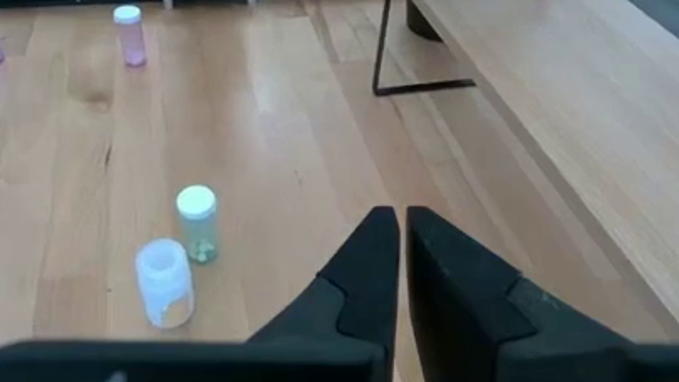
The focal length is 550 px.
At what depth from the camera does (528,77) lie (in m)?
0.376

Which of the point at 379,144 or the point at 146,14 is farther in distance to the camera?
the point at 146,14

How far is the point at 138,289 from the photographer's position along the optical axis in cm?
40.3

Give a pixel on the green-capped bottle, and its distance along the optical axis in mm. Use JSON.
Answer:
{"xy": [196, 221], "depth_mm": 387}

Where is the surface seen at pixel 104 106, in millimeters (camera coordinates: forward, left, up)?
(541, 237, 86)

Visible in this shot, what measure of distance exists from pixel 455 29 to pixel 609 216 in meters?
0.195

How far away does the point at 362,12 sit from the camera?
0.723 meters

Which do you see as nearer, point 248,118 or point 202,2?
point 248,118

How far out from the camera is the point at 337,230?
0.458 m

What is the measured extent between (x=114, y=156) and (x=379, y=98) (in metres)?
0.278

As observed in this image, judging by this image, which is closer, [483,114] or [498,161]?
[498,161]

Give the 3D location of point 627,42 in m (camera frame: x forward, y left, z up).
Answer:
(0.425, -0.233, 0.120)

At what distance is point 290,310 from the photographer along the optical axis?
6.8 centimetres

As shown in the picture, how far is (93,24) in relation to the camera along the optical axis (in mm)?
644

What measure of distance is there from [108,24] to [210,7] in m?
0.129

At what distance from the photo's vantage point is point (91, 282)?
0.404 metres

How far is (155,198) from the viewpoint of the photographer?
0.464 metres

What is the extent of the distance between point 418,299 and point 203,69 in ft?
1.815
